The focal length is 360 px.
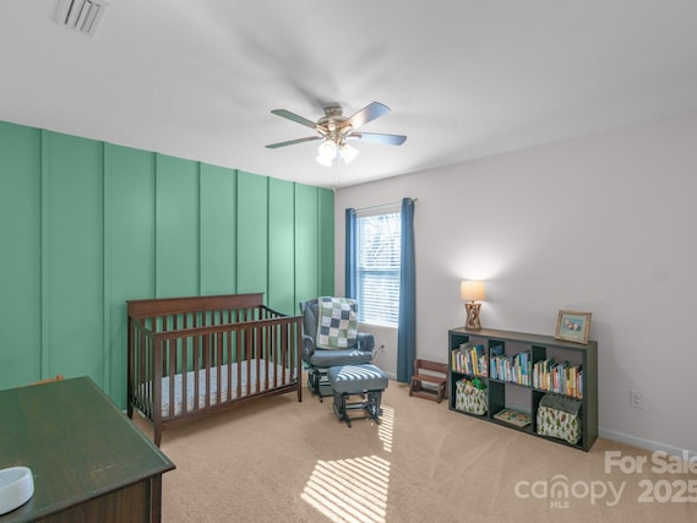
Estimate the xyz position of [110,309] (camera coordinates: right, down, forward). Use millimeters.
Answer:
(-2041, 411, 3043)

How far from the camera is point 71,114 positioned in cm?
244

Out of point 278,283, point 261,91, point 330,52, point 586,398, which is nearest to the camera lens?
point 330,52

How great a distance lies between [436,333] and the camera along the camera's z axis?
391cm

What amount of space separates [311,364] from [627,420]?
2631 mm

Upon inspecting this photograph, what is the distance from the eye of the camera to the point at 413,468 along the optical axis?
7.77ft

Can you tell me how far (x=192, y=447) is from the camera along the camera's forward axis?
2.59 meters

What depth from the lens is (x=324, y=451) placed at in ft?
8.43

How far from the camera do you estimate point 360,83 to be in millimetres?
2075

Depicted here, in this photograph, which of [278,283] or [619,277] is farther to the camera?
[278,283]

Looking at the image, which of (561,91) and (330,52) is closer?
(330,52)

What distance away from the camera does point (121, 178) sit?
310 centimetres

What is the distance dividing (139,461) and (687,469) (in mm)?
3220

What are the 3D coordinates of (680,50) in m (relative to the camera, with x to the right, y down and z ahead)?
(1.64, -1.04, 1.83)

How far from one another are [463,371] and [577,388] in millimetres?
878

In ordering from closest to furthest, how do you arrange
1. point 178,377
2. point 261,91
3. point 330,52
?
point 330,52 < point 261,91 < point 178,377

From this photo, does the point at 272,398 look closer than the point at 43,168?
No

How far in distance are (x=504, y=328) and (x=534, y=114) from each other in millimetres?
1864

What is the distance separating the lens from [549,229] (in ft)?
10.3

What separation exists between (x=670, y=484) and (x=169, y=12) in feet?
12.1

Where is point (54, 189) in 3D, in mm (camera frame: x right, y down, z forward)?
(-2302, -564, 2762)

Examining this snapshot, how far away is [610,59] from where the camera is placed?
1.89 m

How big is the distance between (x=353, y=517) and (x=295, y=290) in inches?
112
